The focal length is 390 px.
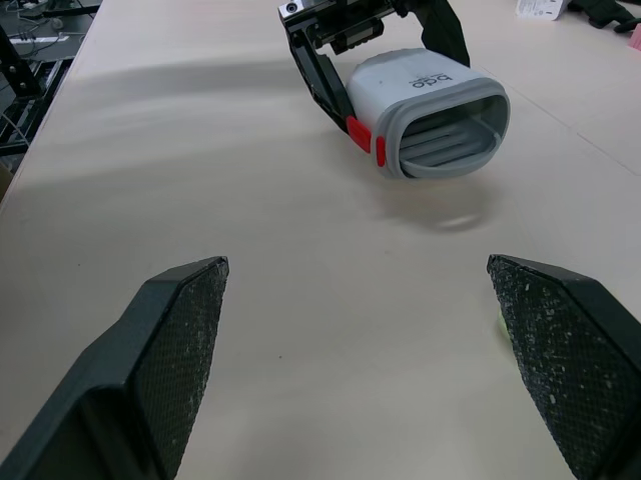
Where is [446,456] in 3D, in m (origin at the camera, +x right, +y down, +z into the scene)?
(0.039, 0.069, 0.123)

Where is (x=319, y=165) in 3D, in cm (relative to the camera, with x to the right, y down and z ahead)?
(-0.2, -4.8, 25.0)

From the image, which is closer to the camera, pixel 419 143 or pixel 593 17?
pixel 419 143

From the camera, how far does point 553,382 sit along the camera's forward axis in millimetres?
75

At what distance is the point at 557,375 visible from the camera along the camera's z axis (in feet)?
0.243

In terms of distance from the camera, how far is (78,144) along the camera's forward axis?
0.920 feet

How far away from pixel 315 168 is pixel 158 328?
0.640 feet

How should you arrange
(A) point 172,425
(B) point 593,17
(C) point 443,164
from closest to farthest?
(A) point 172,425, (C) point 443,164, (B) point 593,17

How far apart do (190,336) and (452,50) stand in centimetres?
22.6

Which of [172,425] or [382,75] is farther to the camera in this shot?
[382,75]

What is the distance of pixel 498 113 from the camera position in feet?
0.677

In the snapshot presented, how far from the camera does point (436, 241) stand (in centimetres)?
20.2

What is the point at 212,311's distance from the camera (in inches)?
3.58

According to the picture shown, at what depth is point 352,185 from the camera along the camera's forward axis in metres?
0.235

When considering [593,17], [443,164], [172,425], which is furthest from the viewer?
[593,17]

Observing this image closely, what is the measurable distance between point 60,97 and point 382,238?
32.6cm

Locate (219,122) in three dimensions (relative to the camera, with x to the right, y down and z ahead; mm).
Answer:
(-78, -90, 294)

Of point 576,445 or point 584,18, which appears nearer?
point 576,445

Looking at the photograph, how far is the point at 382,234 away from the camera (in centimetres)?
20.7

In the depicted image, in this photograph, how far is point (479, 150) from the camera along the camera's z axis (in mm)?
205

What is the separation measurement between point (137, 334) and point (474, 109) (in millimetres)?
207

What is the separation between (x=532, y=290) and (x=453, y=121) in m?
0.153
